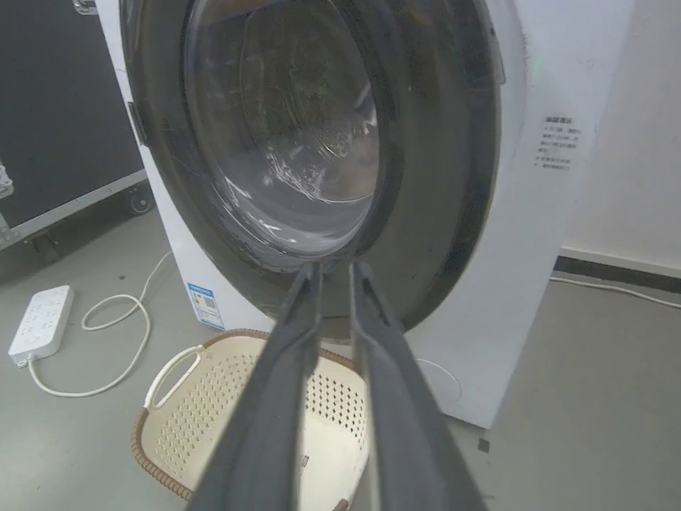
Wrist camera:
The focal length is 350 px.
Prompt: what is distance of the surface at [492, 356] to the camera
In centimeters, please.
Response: I'd estimate 47 centimeters.

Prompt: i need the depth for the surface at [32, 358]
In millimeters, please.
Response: It's roughly 718 millimeters from the lens.

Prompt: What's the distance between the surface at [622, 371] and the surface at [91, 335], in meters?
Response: 1.14 meters

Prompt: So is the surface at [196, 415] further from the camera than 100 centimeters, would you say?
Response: No.

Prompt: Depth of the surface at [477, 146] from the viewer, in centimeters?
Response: About 23 centimeters.

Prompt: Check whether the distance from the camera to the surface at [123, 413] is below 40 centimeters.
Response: No.

